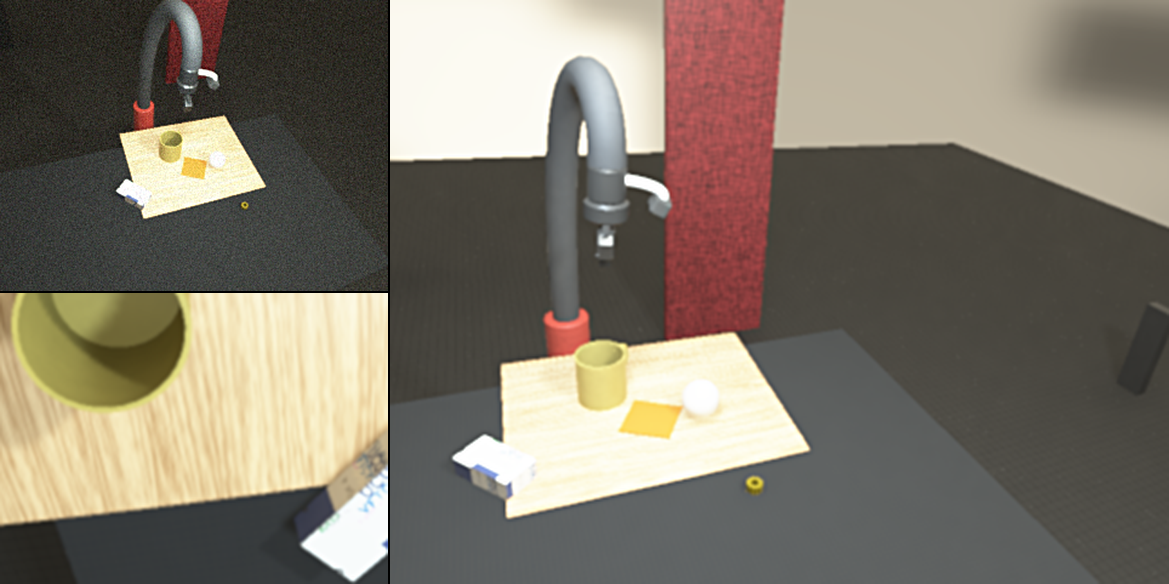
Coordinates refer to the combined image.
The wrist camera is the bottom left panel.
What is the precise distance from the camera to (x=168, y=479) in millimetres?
443

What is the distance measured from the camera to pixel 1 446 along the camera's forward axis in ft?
1.40

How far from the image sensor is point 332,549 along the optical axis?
435 millimetres

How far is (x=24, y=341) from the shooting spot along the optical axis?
302 mm

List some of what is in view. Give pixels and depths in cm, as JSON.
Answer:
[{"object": "mug", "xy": [98, 309], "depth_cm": 37.7}, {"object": "box", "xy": [375, 502], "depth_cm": 41.6}]

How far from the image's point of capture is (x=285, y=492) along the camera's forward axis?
0.45 metres
